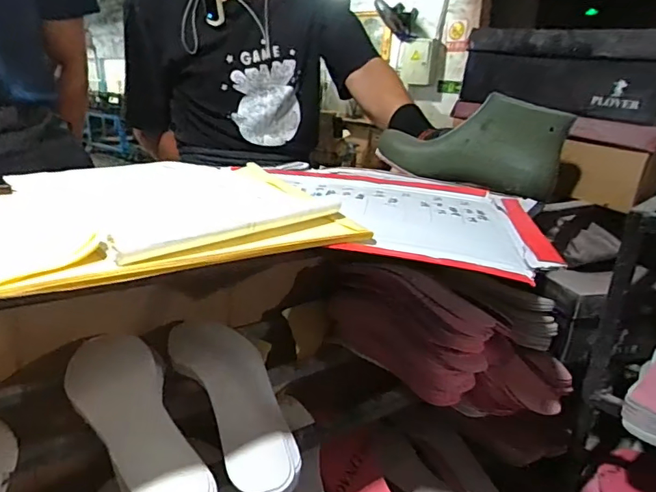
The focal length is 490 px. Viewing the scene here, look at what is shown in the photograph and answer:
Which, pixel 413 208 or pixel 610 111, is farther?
pixel 610 111

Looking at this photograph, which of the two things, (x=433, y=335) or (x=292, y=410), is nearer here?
(x=433, y=335)

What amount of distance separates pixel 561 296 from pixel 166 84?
32.68 inches

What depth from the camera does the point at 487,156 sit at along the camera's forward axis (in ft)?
2.19

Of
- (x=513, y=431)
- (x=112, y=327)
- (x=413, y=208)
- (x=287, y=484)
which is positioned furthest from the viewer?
(x=513, y=431)

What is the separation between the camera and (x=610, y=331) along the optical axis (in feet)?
1.99

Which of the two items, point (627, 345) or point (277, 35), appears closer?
point (627, 345)

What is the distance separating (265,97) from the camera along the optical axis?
1004 mm

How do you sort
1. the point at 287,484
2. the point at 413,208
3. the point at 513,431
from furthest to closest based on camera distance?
the point at 513,431 > the point at 413,208 > the point at 287,484

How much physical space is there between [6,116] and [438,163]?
65.4cm

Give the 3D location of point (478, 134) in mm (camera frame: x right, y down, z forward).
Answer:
(206, -151, 674)

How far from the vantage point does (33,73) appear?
90.4 cm

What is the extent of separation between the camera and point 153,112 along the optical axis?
102.9cm

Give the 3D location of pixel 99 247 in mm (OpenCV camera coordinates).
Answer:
(-145, 2, 317)

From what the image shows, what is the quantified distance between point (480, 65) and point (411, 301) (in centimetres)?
48.1

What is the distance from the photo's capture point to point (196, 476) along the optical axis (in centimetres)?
38.5

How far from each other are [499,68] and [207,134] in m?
0.57

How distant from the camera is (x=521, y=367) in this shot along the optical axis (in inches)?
22.06

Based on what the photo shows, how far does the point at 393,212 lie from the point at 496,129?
0.874 feet

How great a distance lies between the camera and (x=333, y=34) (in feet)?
3.39

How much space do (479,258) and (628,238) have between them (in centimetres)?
27.6

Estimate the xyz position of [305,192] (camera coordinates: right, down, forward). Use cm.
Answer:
(-2.3, -5.4, 51.5)

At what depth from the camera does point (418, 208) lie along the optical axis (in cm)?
50.3
